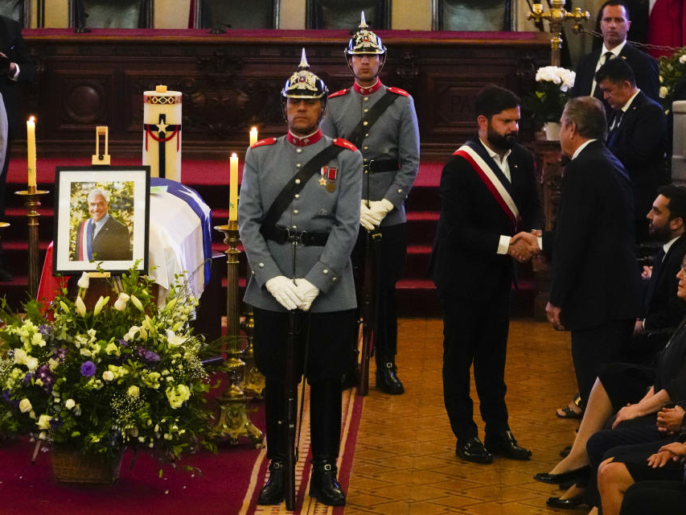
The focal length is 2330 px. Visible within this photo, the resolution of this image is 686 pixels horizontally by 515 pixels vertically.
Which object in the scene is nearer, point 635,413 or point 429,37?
point 635,413

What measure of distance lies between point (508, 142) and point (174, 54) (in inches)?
363

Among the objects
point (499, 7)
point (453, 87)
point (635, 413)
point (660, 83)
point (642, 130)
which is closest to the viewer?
point (635, 413)

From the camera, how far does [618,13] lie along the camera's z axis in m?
14.2

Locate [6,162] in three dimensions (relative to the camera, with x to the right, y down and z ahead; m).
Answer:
(-2.05, -0.58, 14.26)

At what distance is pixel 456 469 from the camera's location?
31.9 ft

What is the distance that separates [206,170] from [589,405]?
8534 millimetres

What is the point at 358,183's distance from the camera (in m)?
8.78

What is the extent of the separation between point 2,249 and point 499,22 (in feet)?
26.4

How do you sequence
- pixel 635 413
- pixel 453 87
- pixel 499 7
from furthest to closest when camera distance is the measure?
pixel 499 7
pixel 453 87
pixel 635 413

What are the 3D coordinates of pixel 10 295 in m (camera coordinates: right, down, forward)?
(-2.13, 0.24, 14.96)

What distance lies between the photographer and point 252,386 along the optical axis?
11508 mm

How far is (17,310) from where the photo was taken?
14.8 m

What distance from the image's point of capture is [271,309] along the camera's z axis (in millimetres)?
8655

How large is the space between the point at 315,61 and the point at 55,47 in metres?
2.07

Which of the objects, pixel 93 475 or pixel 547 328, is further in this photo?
pixel 547 328

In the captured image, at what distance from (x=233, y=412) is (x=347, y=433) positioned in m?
0.77

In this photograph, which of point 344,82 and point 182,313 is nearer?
point 182,313

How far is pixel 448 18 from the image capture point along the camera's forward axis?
22.6m

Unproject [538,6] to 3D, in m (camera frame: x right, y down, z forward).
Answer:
(1.36, -1.75, 16.27)

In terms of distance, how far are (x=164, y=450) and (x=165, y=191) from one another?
2.35 m

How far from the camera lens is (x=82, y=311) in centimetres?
899

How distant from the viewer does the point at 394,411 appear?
11.4 m
